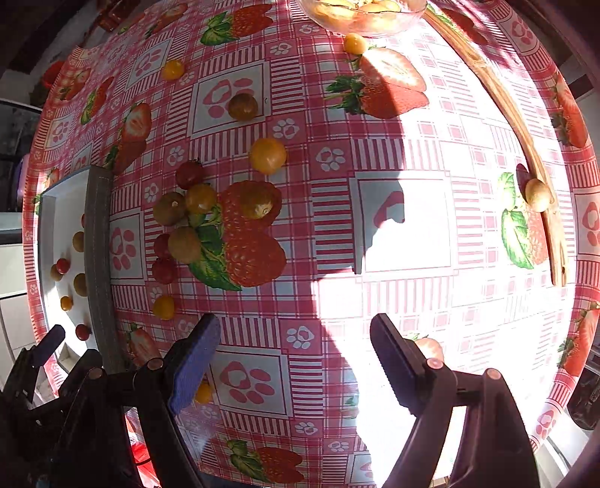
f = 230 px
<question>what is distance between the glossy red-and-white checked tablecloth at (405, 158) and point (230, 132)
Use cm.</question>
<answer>13.0 cm</answer>
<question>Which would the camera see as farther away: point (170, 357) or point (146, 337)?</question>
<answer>point (146, 337)</answer>
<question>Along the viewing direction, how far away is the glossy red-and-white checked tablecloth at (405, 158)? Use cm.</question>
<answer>13.5 cm</answer>
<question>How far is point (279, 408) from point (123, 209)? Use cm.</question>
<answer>23.3 cm</answer>
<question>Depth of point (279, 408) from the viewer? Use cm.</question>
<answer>16.3 cm</answer>
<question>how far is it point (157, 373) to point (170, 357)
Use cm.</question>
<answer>1.0 cm</answer>
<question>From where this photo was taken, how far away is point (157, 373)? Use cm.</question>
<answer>6.3 cm</answer>
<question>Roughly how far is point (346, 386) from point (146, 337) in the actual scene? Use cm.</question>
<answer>19.0 cm</answer>
